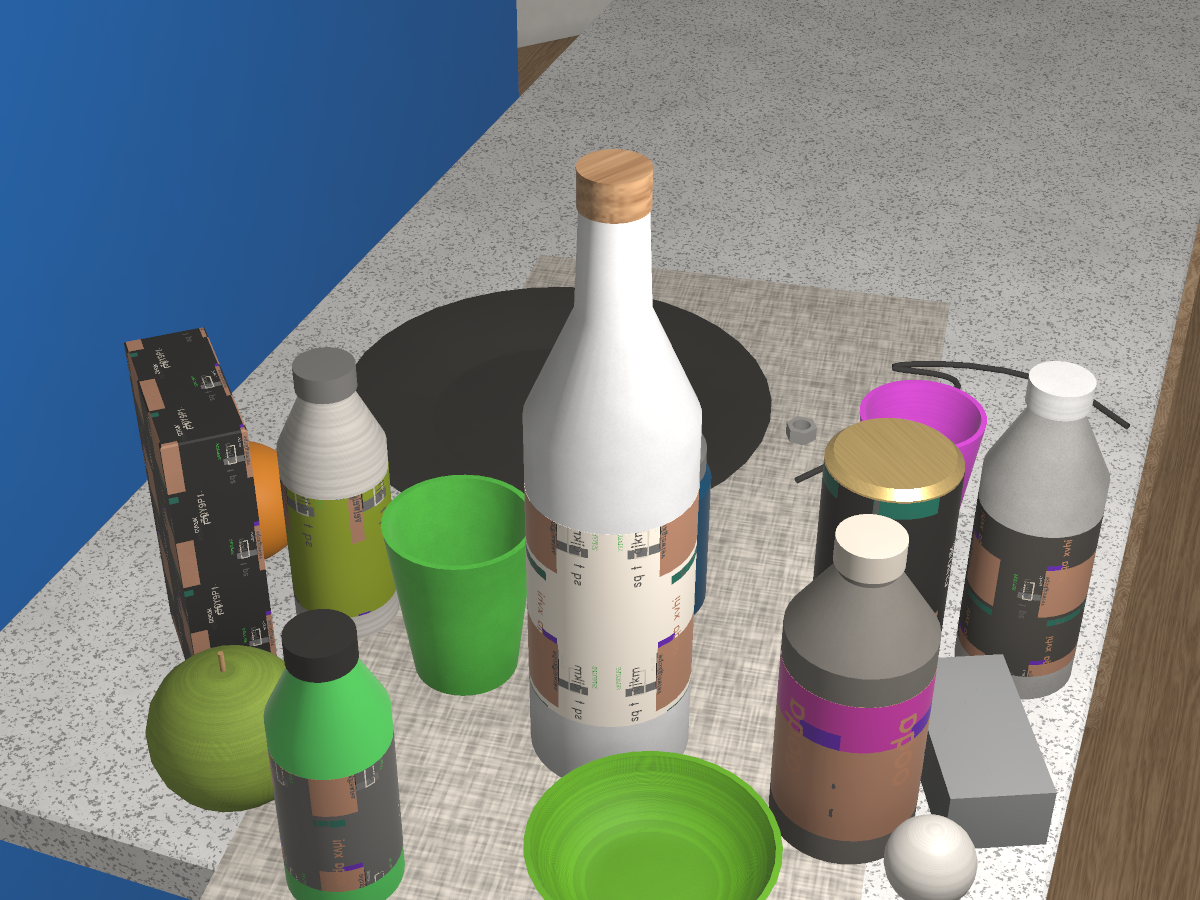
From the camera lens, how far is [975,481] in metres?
1.053

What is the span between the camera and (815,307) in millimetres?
1209

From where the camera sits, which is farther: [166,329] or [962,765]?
[166,329]

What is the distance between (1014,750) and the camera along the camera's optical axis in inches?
32.68

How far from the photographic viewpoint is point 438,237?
1286 millimetres

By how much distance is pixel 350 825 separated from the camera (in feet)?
2.502

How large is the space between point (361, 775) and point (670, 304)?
0.505 metres

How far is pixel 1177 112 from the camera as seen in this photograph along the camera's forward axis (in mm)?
1456

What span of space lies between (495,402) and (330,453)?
24.4 centimetres

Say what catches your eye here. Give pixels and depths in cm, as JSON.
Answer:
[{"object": "bottle", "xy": [853, 698], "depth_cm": 76.0}, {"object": "block", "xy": [985, 756], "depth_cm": 82.7}]

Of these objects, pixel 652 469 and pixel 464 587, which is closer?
pixel 652 469

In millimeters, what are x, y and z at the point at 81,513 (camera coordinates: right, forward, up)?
(-391, 1387, -48)

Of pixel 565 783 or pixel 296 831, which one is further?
pixel 565 783

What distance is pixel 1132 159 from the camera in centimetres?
138.8

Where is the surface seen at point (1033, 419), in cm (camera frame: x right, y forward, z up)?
(19.7, 83.7, 1.4)

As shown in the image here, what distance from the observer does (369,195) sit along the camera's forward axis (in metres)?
1.747

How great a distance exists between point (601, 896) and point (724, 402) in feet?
1.247

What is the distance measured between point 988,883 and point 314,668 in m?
0.314
